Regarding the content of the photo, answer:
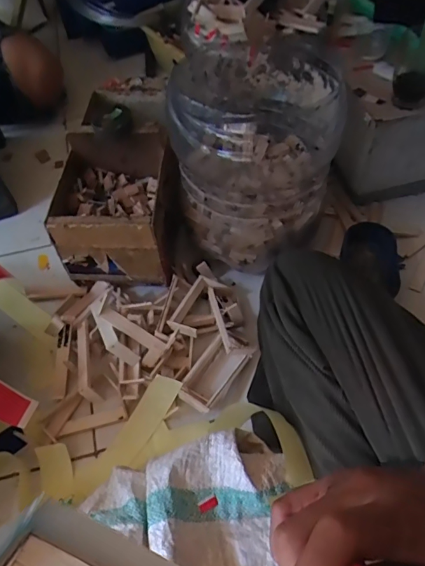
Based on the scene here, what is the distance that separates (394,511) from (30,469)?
0.52 meters

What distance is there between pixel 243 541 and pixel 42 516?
0.41 meters

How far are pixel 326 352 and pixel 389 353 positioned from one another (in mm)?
73

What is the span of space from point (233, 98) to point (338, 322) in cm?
40.2

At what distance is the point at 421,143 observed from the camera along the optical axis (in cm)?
72.8

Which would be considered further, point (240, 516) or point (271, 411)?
point (271, 411)

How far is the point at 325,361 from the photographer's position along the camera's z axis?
1.747 feet

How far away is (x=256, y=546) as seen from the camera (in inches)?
18.24

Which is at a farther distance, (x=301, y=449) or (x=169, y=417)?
(x=169, y=417)

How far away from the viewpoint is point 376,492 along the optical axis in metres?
0.21

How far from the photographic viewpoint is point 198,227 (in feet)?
2.20

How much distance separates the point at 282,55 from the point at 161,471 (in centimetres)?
59.2

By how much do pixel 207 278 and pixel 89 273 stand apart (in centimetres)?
18.8

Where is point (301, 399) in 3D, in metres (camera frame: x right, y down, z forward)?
(0.114, 0.149, 0.548)

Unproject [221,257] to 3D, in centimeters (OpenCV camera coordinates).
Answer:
(1.5, -4.1, 69.1)

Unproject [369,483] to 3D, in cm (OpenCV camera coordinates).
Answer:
(8.1, 10.3, 22.0)

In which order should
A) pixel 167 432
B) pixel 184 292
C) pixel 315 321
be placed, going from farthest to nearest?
pixel 184 292 → pixel 167 432 → pixel 315 321

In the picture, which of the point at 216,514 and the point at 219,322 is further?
the point at 219,322

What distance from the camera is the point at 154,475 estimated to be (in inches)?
19.34

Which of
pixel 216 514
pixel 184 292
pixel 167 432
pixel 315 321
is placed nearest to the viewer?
pixel 216 514

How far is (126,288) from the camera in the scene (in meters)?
0.73

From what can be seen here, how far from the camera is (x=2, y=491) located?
56.7 centimetres

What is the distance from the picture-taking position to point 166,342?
2.027 feet
